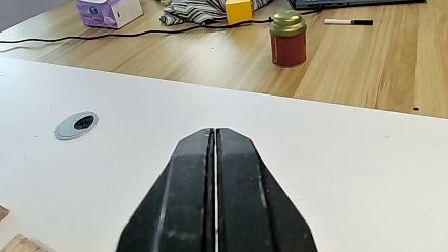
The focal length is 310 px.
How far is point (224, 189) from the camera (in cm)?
6.7
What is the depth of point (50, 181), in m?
0.355
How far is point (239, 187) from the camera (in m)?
0.067
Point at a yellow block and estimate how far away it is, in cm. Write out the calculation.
Pixel: (239, 5)
Edges: (226, 11), (252, 7)
Span in the image = √((252 - 226)² + (11 - 7)²) = 26 px
Real span ≈ 5.3 cm
Depth = focal length × real span / span in the image = 310 × 5.3 / 26 = 63.2 cm
